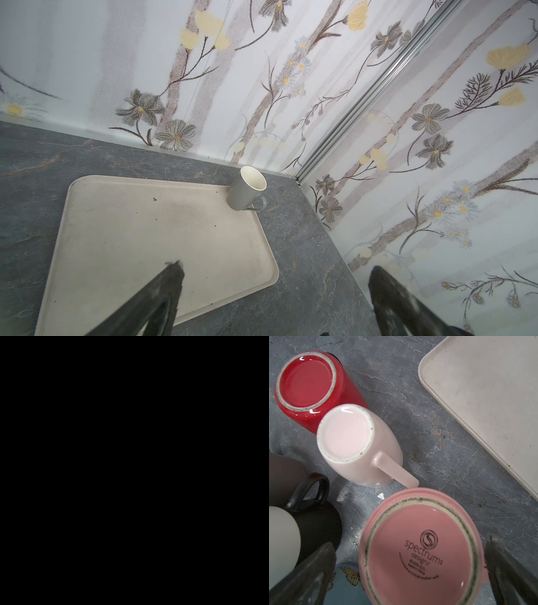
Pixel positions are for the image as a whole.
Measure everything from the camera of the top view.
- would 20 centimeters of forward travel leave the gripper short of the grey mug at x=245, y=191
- yes
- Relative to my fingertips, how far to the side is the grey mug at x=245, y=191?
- left: 6.8 centimeters
